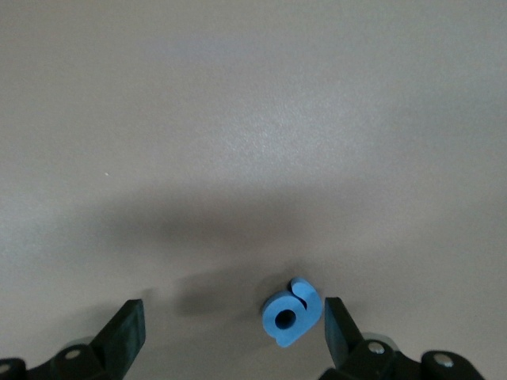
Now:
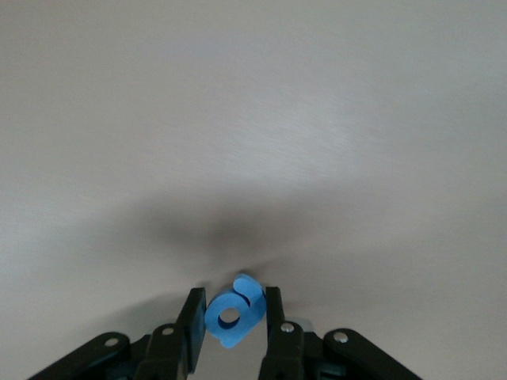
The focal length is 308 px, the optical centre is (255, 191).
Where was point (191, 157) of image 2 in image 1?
[239, 143]
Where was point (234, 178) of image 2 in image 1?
[283, 165]
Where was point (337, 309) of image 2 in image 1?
[383, 298]
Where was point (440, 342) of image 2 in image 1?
[483, 331]
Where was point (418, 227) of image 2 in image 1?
[465, 216]
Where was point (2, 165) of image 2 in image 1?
[45, 149]
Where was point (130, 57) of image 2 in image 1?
[177, 39]
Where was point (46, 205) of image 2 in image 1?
[89, 191]
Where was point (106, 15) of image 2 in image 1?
out of view
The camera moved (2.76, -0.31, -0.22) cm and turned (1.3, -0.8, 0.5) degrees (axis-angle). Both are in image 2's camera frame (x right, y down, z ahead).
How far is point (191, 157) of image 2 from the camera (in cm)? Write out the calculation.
Same point in image 1: (239, 143)
Lens distortion: small
Without the rotation = (239, 143) rotated by (-1.3, 0.8, -0.5) degrees = (243, 150)
Disparity in x = 243 - 191 = 52 px
Pixels from centre = 243 - 255 = -12 px
Depth = (focal length × move right - pixels from centre × move ahead) / disparity = (308 × 2.76 - (-12) × (-0.22)) / 52 = (850.08 - 2.64) / 52 = 847.44 / 52 = 16.3 cm
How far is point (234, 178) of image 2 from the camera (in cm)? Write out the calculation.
Same point in image 1: (283, 165)
Lens distortion: small
Without the rotation = (283, 165) rotated by (-1.3, 0.8, -0.5) degrees = (287, 172)
Disparity in x = 287 - 234 = 53 px
Pixels from centre = 287 - 255 = 32 px
Depth = (focal length × move right - pixels from centre × move ahead) / disparity = (308 × 2.76 - 32 × (-0.22)) / 53 = (850.08 - (-7.04)) / 53 = 857.12 / 53 = 16.2 cm
